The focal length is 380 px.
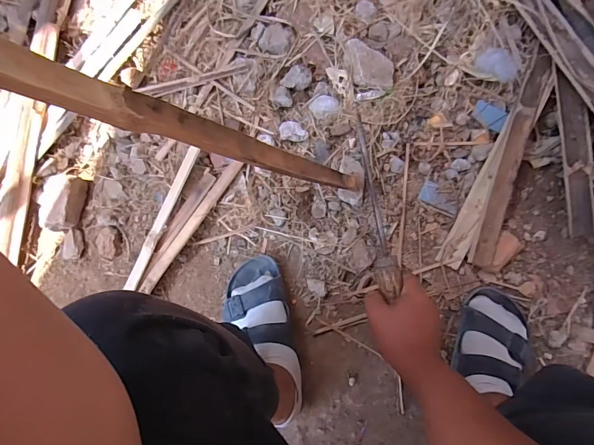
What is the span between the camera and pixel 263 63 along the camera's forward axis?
0.725 m

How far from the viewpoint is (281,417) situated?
57.0 cm

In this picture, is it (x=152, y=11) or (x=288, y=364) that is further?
(x=152, y=11)

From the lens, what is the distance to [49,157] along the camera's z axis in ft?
2.510

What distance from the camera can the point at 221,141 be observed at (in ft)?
0.994

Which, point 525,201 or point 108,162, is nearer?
point 525,201

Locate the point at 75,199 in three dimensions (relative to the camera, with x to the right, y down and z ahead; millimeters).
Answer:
(-426, -45, 737)

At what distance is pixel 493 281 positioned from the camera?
640 millimetres

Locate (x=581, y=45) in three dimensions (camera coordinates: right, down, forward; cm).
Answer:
(43.3, -27.0, 58.2)

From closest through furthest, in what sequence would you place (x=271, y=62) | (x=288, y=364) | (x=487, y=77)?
(x=288, y=364) → (x=487, y=77) → (x=271, y=62)

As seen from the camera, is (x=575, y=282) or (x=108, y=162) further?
(x=108, y=162)

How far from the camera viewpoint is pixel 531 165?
663 mm

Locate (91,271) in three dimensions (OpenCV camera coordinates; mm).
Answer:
(-403, 96, 750)

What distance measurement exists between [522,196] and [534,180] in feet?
0.139

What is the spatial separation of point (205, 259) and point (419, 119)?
464 millimetres

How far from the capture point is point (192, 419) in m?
0.267

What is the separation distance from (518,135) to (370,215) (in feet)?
0.892

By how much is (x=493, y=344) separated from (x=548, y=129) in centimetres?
38.7

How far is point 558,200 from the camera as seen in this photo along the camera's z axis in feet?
2.218

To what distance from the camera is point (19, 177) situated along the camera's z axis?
0.750 meters

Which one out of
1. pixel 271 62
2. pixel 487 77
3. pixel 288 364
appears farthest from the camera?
pixel 271 62

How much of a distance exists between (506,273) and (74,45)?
0.951 m

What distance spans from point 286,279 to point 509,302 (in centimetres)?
37.1
